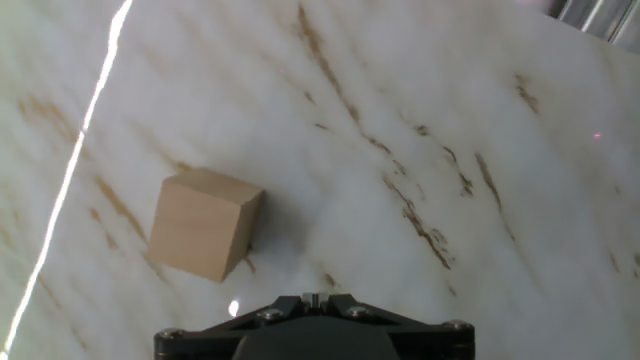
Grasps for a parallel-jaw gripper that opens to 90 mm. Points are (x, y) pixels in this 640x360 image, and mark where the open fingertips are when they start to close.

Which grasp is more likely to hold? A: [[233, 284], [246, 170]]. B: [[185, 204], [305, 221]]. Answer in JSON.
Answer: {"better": "A", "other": "finger_hits_object"}

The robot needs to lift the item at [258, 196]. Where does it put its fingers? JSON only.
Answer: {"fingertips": [[154, 200], [267, 239]]}

